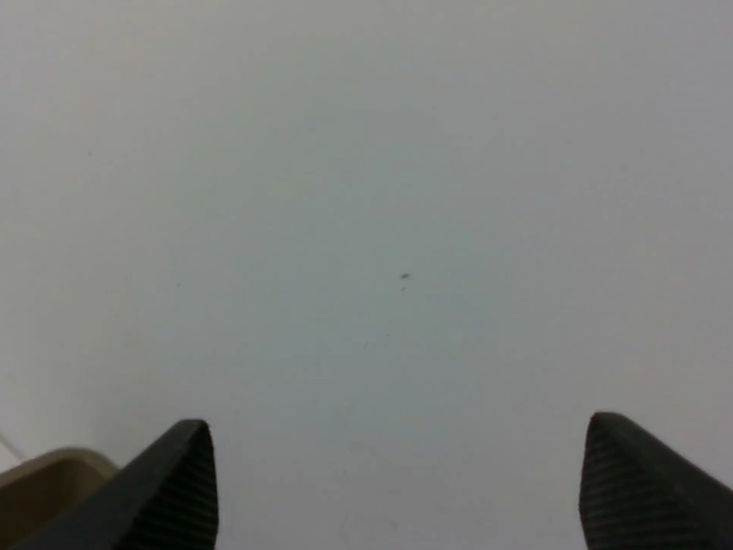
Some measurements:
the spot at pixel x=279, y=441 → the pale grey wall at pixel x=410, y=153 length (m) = 0.218
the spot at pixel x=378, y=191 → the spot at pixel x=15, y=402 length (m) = 0.463
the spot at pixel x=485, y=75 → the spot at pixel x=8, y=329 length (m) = 0.497
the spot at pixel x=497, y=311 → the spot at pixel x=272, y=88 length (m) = 0.176
